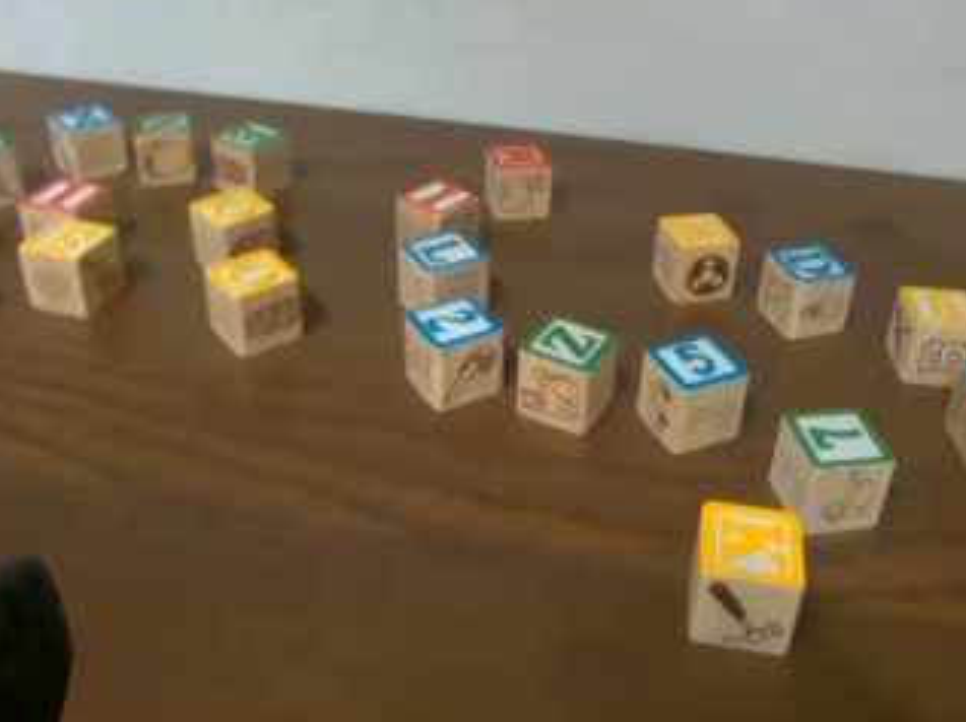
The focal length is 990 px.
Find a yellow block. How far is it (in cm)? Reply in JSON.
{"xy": [751, 571], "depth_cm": 28.4}
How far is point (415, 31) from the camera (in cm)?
61.3
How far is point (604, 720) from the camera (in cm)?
27.3
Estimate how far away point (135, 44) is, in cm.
65.0
